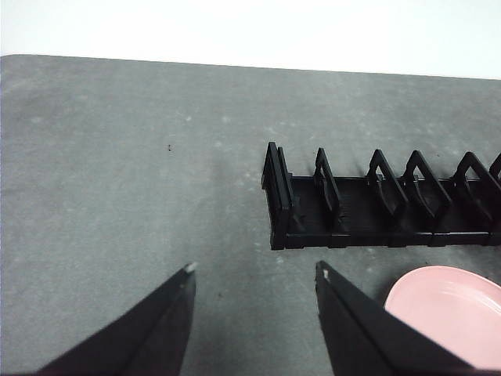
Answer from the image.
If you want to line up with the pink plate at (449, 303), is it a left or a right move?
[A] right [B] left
[A]
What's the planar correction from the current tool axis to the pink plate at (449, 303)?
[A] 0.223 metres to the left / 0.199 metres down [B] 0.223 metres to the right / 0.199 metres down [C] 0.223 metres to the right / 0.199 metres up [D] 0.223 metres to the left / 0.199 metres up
[B]
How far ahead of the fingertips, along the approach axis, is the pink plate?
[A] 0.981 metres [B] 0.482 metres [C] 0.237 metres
[C]
